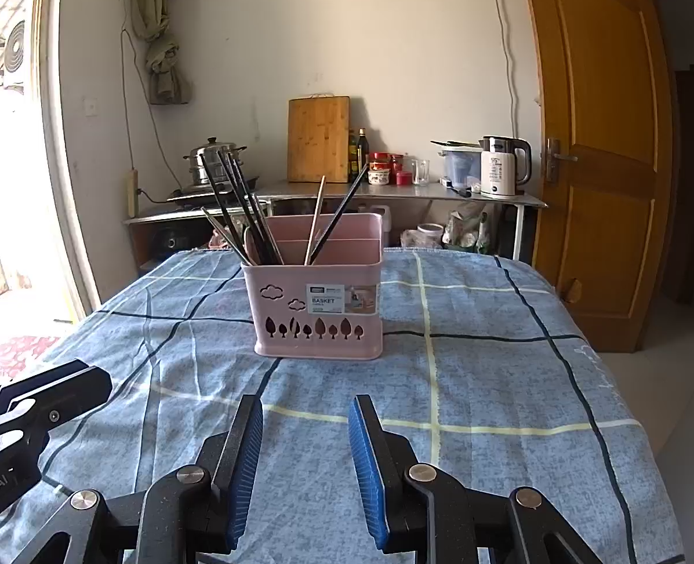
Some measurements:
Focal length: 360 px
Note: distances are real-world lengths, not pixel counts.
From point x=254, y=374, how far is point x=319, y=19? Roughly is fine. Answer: About 71in.
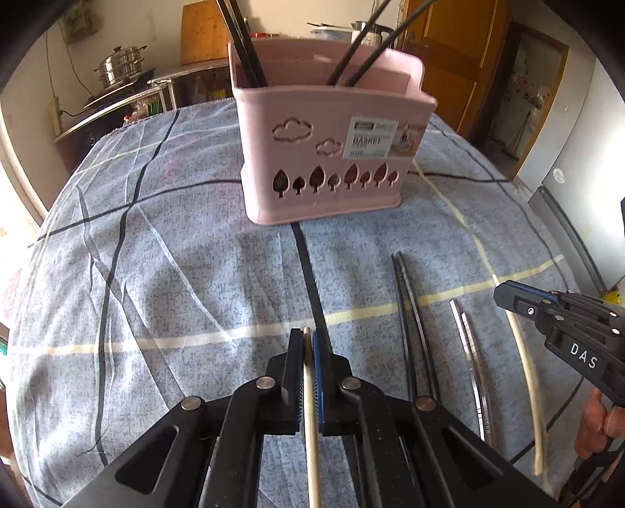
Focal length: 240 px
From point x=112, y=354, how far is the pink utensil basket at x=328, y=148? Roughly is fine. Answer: About 8in.
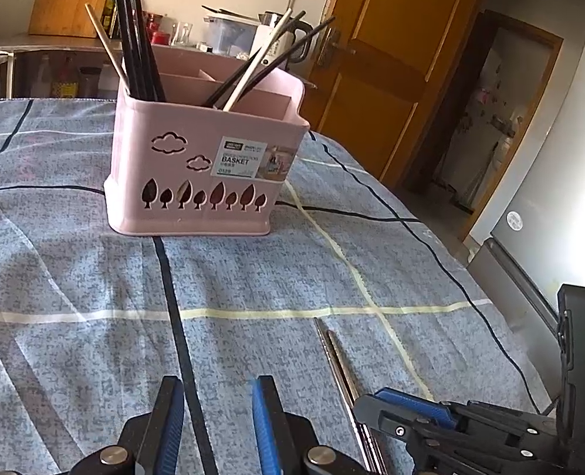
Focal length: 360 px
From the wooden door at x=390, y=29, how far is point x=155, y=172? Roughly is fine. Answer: About 63in.
